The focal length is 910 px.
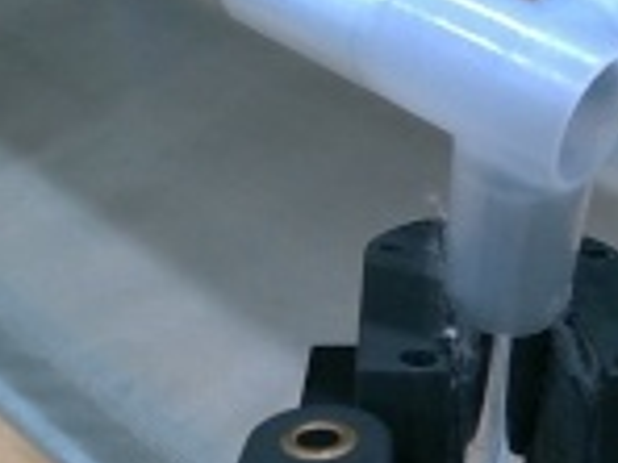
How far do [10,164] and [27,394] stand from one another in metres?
0.118

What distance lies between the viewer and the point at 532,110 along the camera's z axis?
71 millimetres

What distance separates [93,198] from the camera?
0.350 metres

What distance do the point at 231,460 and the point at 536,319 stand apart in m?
0.189

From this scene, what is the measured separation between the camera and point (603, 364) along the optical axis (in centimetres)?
7.6

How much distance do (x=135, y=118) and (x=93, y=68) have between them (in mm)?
46

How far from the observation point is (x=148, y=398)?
279mm

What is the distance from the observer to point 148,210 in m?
0.343

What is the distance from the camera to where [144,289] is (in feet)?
1.025

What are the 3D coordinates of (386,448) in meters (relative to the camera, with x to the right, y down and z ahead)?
(0.006, 0.017, 0.071)

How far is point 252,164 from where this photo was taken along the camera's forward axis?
0.361m

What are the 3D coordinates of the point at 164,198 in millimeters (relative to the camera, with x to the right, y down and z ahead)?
(-53, -12, 348)

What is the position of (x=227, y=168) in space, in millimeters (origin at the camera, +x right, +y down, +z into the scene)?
(-30, -24, 359)

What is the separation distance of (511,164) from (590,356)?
0.75 inches

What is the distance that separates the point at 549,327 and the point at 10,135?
332 mm

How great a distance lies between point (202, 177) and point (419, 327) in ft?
0.915

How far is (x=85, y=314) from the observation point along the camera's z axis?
1.005 feet

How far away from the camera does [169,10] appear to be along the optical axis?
17.82 inches
